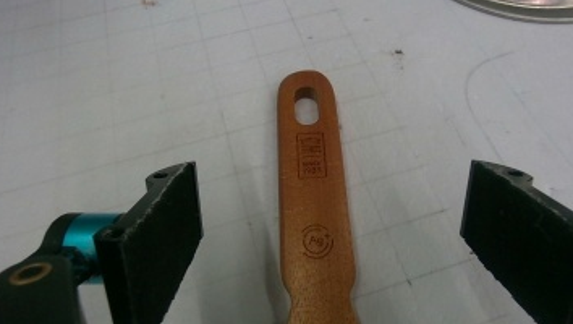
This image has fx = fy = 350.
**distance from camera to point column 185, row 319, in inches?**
4.6 inches from the camera.

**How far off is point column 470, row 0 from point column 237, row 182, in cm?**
15.3 centimeters or so.

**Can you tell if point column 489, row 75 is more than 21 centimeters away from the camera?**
No.

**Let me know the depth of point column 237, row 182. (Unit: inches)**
I'd say 5.5 inches.

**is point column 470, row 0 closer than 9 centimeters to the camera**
No.

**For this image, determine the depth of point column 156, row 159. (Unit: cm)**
Looks like 14.7 centimeters.

